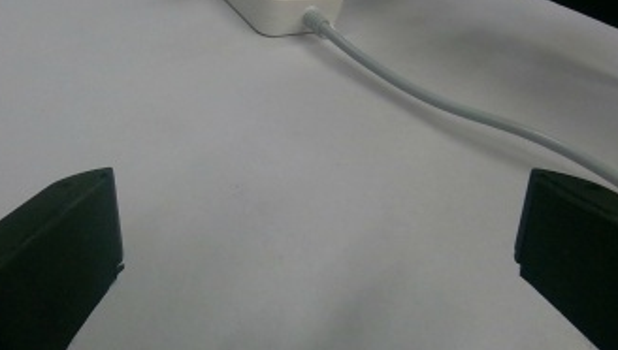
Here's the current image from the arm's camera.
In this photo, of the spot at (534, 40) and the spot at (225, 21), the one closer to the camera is the spot at (225, 21).
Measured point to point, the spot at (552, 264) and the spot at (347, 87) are 7.8 inches apart.
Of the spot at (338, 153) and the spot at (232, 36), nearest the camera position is the spot at (338, 153).
